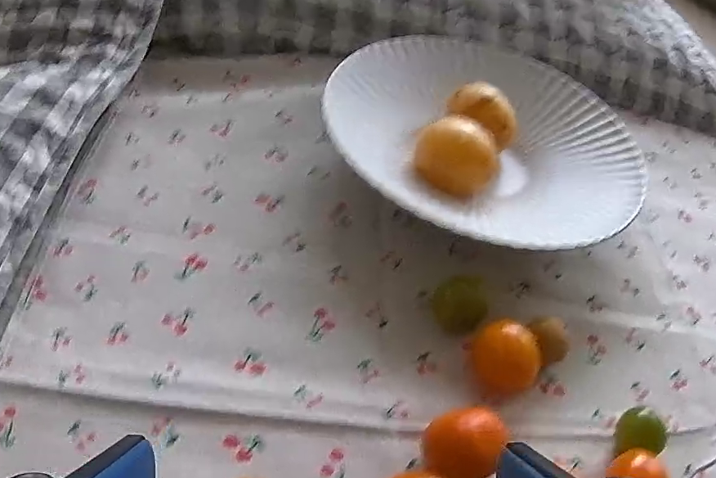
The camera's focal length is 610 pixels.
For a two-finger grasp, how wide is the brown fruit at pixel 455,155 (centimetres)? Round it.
5
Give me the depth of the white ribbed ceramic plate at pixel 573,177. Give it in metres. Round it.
0.37
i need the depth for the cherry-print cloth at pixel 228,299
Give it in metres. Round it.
0.31
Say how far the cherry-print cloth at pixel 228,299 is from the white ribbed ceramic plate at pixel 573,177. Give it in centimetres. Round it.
23
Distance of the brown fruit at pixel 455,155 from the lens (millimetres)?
333
